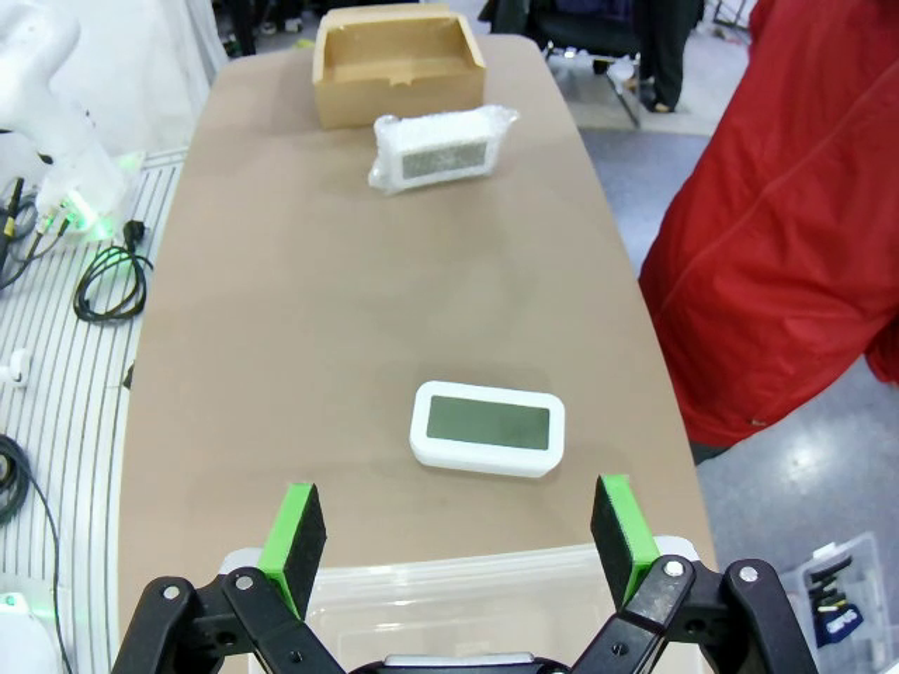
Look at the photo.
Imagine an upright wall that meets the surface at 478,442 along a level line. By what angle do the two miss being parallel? approximately 89°
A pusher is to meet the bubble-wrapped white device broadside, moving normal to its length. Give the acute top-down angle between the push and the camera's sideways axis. approximately 77°
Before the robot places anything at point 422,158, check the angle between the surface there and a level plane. approximately 86°
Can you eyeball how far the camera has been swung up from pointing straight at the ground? approximately 29°
